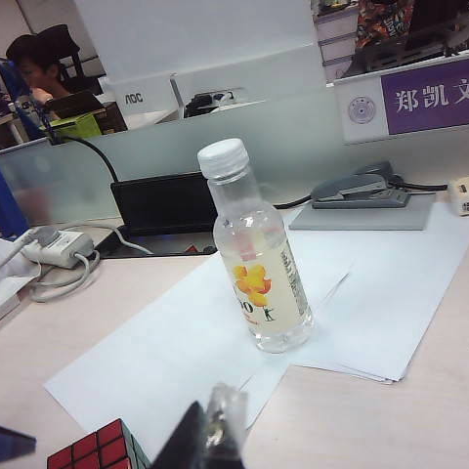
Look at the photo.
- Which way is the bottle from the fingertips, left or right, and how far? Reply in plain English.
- Around 0.7 cm to the right.
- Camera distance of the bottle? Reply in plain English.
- About 37.3 cm from the camera.
